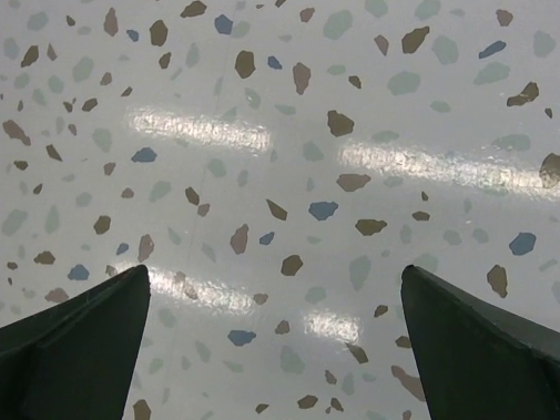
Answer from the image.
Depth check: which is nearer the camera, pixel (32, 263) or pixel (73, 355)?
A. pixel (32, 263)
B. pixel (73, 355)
B
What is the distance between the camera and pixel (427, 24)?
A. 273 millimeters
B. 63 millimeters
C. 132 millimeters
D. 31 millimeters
A
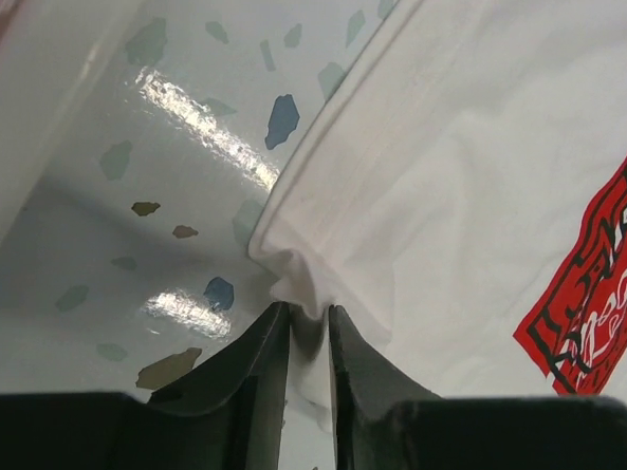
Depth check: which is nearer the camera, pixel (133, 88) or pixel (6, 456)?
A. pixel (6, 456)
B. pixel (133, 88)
A
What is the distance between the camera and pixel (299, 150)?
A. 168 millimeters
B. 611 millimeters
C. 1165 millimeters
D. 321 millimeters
A
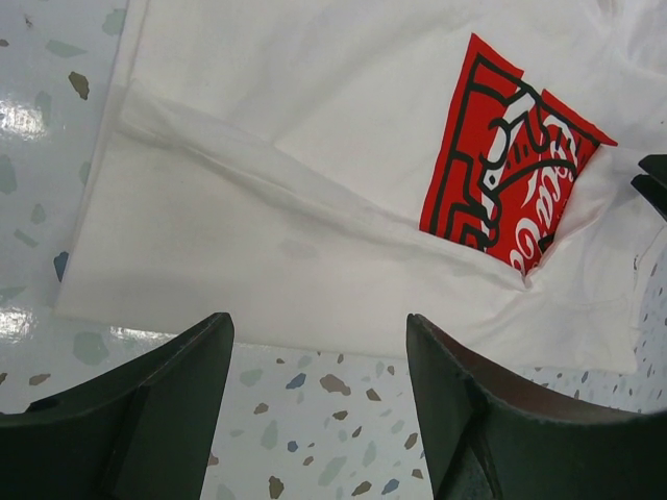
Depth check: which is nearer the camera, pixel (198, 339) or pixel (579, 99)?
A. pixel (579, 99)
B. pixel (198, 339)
B
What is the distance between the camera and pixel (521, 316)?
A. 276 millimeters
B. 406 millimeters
B
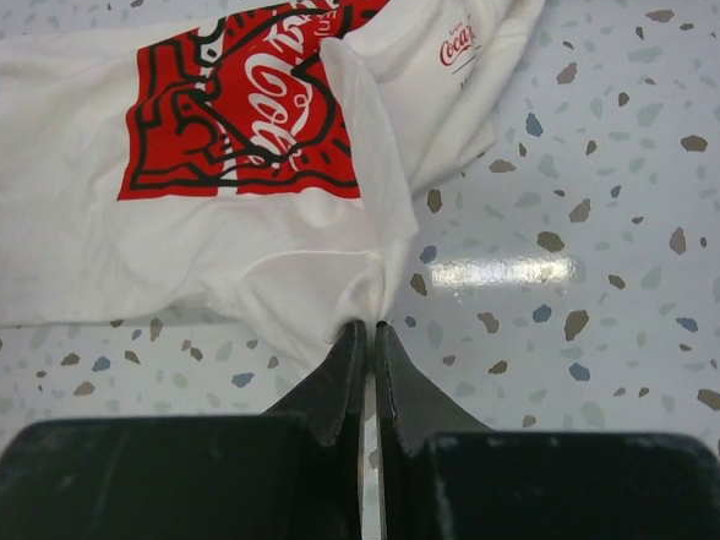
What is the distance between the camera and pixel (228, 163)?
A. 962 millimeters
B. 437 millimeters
B
